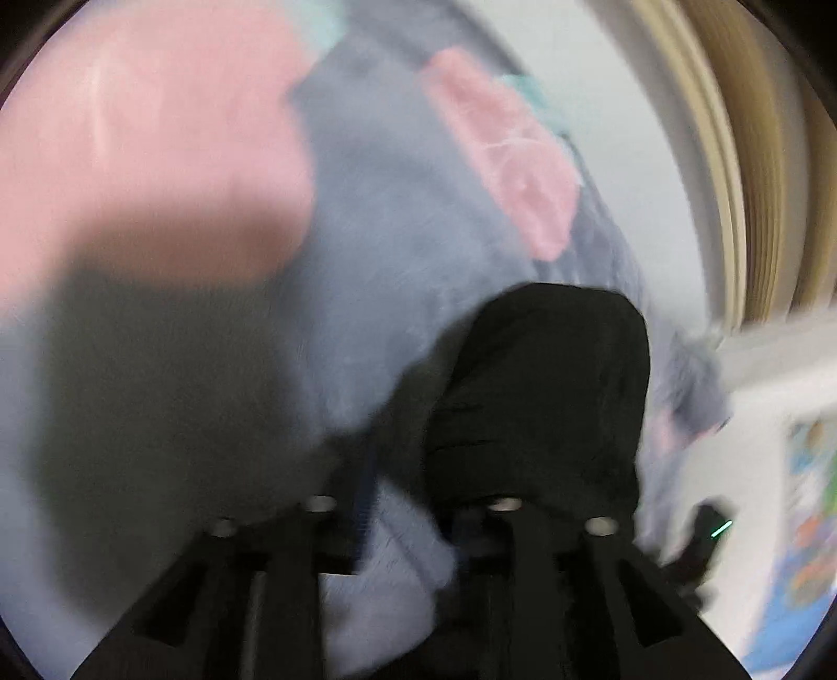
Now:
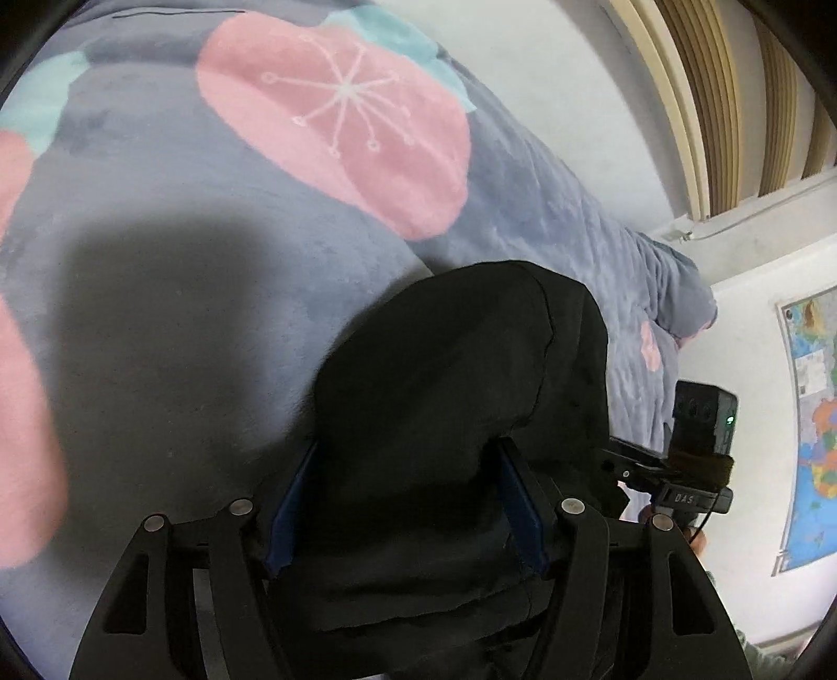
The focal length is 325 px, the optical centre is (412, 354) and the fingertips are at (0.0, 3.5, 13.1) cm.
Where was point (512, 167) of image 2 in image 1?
[598, 234]
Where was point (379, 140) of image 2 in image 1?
[525, 182]
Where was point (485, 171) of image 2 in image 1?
[580, 231]
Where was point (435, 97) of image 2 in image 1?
[560, 165]
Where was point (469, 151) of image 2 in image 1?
[574, 213]
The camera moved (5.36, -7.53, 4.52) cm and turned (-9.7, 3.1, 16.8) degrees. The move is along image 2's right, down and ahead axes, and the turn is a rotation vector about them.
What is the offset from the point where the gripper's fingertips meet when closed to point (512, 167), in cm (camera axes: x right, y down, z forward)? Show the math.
In image 1: (598, 234)
Lens distortion: too large to triangulate
Estimated depth ≈ 24.9 cm
Right of the camera ≈ 9.1 cm
Down from the camera ≈ -17.0 cm
From the fingertips = (right, down, depth) - fingertips = (9.1, -17.0, 24.9) - (0.0, 3.5, 13.1) = (9.1, -20.5, 11.8) cm
Is that point where the fingertips would close? no
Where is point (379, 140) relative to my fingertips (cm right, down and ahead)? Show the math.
In image 1: (525, 182)
Lens distortion: too large to triangulate
Estimated depth ≈ 17.1 cm
Right of the camera ≈ -2.1 cm
Down from the camera ≈ -13.4 cm
From the fingertips = (right, down, depth) - fingertips = (-2.1, -13.4, 17.1) - (0.0, 3.5, 13.1) = (-2.1, -16.9, 4.0) cm
Is that point where the fingertips would close? no
